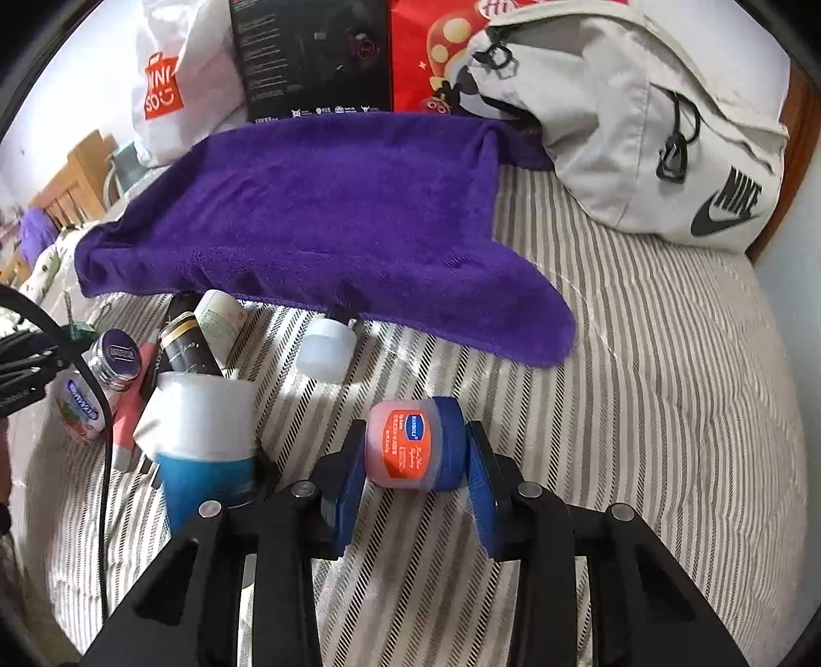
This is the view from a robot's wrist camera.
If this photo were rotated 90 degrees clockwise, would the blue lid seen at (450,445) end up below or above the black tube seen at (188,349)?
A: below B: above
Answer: A: below
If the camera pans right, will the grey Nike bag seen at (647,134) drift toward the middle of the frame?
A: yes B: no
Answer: A: yes
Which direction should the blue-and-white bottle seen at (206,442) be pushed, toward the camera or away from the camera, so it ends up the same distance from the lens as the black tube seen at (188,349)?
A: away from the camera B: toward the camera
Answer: A: away from the camera
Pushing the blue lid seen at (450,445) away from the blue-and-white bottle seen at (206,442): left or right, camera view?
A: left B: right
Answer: B: right
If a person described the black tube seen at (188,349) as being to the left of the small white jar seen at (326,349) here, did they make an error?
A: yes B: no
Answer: B: no
